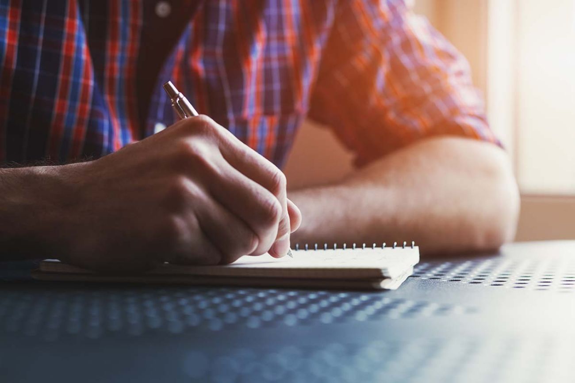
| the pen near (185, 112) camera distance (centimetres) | 59 |
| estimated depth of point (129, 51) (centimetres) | 84 |
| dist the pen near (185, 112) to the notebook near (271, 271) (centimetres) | 14 |
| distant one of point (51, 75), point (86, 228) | point (51, 75) |
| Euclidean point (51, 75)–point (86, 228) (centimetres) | 30 |
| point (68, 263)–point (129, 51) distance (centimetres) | 35 |
